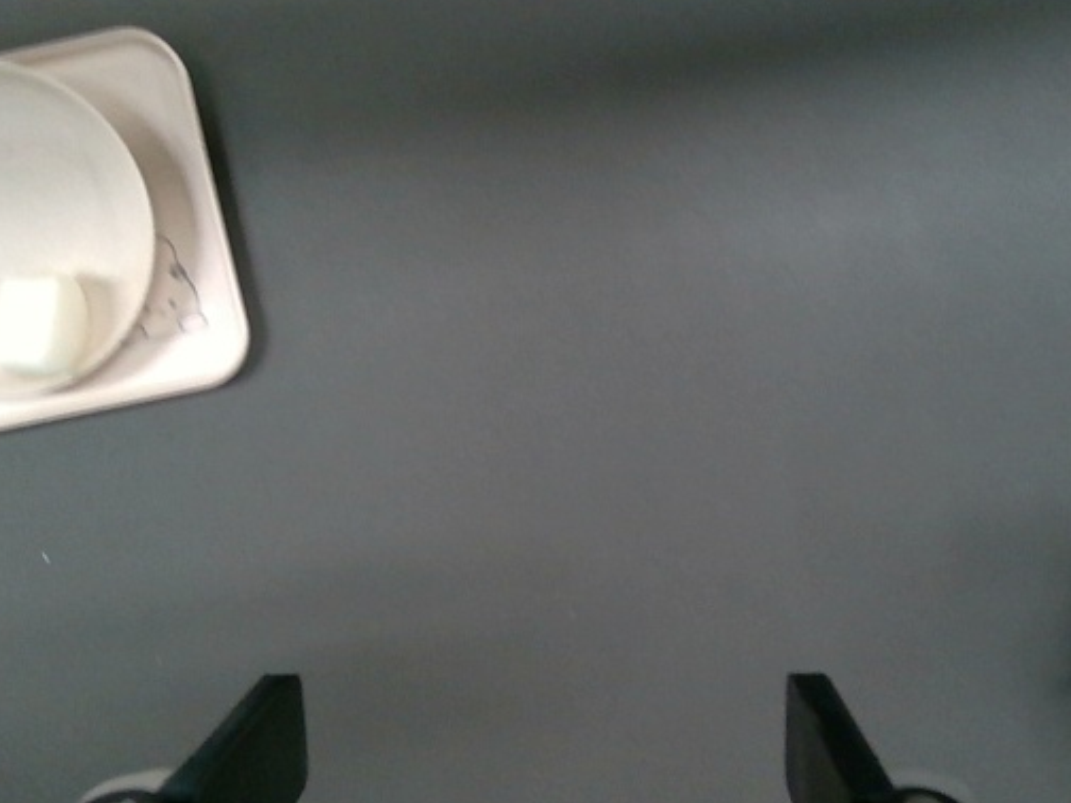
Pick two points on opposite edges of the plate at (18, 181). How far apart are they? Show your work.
Actual span ≈ 20.4 cm
Opposite edges: (26, 71), (26, 394)
Apparent span = 394 − 71 = 323 px
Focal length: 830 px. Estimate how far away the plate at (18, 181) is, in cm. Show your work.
Distance = focal length × actual span ÷ apparent span = 830 × 20.4 ÷ 323 = 52.4 cm
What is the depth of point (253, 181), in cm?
51.8
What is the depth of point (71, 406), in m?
0.532
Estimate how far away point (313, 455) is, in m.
0.536
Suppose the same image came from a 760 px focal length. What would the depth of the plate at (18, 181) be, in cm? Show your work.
Distance = focal length × actual span ÷ apparent span = 760 × 20.4 ÷ 323 = 48.0 cm
